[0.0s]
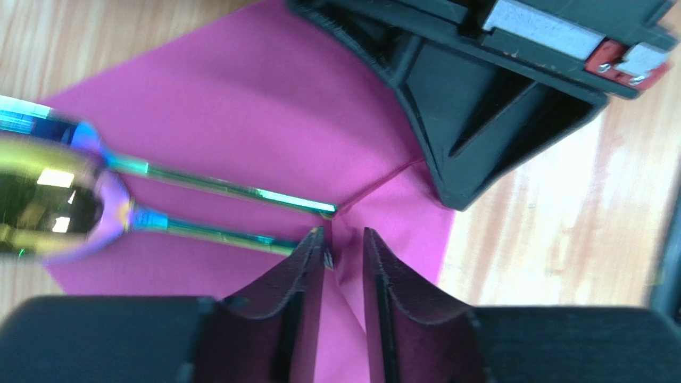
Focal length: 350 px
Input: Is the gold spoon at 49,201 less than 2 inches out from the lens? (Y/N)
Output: N.
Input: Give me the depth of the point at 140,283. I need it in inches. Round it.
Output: 6 inches.
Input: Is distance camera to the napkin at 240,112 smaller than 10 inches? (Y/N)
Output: Y.
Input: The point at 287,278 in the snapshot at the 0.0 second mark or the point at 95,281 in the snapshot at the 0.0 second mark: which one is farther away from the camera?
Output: The point at 95,281 in the snapshot at the 0.0 second mark.
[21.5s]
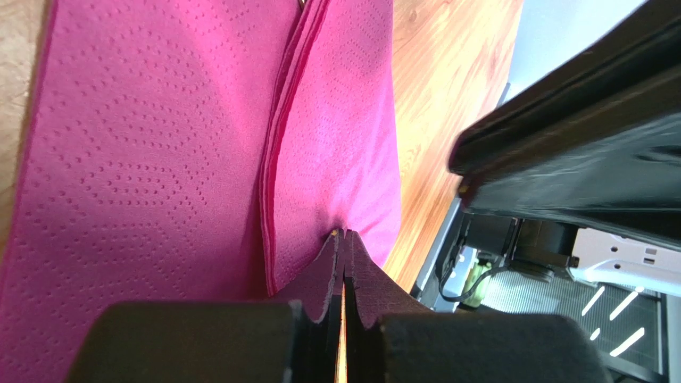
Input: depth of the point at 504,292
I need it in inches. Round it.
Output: 169 inches.
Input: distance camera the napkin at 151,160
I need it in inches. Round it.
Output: 3 inches.
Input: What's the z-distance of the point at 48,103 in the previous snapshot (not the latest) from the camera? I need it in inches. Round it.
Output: 5 inches.
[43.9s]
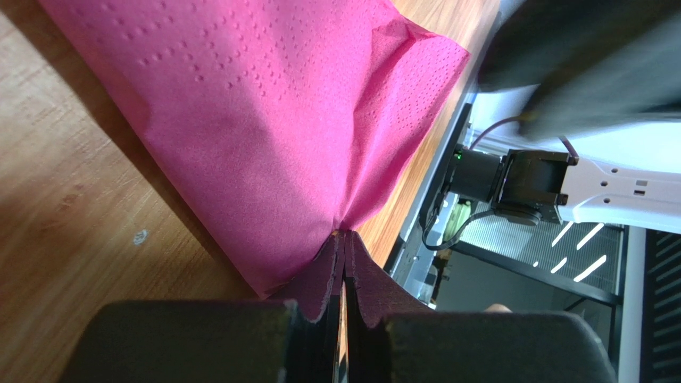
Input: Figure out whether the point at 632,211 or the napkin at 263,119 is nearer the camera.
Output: The napkin at 263,119.
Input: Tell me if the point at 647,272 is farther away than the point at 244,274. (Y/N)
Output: Y.
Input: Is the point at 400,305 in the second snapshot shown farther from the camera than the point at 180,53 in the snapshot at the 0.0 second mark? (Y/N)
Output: N.
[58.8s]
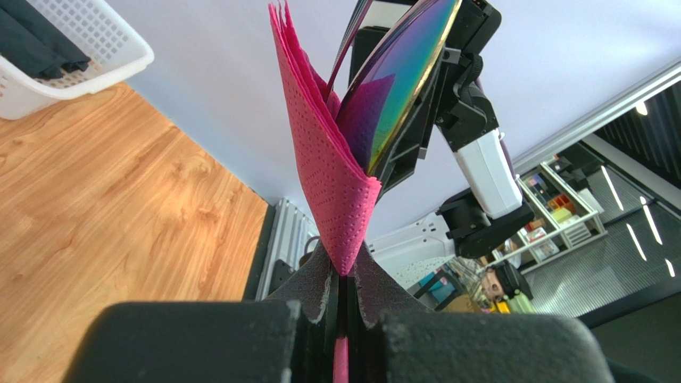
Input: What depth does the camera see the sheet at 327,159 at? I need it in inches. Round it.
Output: 4 inches.
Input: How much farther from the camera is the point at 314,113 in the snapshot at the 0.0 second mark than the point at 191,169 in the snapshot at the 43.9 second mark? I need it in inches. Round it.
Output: 3 inches.
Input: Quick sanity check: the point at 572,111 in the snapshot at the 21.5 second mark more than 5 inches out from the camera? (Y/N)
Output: N.
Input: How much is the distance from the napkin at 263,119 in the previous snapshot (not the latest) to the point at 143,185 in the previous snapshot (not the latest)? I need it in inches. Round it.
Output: 1 inch.
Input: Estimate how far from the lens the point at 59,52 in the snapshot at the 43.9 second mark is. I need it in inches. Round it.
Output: 2 inches.
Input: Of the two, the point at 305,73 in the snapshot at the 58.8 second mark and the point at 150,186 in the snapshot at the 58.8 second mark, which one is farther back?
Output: The point at 150,186 in the snapshot at the 58.8 second mark.
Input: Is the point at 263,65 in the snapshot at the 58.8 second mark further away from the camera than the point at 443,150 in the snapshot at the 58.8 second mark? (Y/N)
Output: N.
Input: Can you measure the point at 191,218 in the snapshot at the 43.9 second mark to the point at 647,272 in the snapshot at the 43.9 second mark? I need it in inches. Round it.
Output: 197 inches.
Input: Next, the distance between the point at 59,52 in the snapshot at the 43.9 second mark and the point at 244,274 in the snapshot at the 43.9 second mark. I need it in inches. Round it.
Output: 3 inches.
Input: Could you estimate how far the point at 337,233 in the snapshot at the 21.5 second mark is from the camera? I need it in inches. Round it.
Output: 5 inches.
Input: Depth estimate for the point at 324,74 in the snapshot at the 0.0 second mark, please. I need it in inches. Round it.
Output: 6 inches.
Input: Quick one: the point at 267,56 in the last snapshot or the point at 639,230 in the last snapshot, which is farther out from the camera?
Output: The point at 639,230 in the last snapshot.
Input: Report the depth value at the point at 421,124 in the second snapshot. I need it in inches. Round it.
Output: 9 inches.
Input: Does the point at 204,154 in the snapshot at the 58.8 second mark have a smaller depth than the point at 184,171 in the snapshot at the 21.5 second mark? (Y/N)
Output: N.
